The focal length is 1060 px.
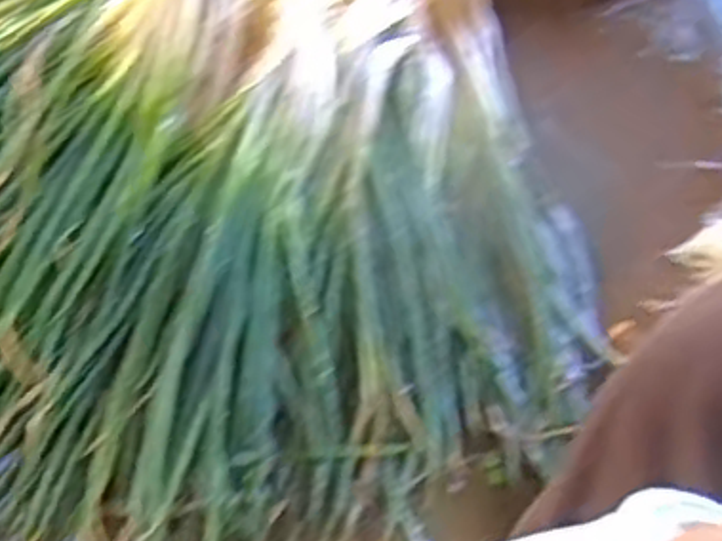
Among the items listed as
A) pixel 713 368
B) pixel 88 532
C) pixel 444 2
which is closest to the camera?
pixel 713 368

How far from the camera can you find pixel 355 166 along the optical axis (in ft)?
2.781

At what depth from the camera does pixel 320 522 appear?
0.735 m

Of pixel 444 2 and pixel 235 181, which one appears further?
pixel 444 2

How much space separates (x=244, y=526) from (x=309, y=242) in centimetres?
21.9

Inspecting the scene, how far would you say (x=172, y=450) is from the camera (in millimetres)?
729

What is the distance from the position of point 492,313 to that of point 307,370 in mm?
162

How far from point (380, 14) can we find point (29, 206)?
1.098ft

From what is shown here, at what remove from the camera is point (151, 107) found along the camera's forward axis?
31.09 inches

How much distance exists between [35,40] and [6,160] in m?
0.102

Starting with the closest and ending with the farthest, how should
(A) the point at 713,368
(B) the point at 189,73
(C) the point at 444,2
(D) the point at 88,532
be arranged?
(A) the point at 713,368 < (D) the point at 88,532 < (B) the point at 189,73 < (C) the point at 444,2

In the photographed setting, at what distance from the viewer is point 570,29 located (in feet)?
3.388

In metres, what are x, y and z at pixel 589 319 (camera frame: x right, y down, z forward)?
(0.177, 0.039, 0.854)

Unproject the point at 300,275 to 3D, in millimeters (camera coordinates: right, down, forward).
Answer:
(-48, 4, 799)

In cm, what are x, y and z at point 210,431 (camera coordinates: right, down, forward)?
(-10.8, 11.3, 74.0)

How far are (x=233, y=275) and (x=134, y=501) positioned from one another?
0.174 m

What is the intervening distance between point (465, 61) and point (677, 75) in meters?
0.191

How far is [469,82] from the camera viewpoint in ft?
3.102

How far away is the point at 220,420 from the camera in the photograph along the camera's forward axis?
0.743 metres

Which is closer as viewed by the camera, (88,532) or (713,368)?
(713,368)

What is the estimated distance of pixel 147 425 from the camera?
0.728 meters

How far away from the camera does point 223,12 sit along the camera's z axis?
0.829m
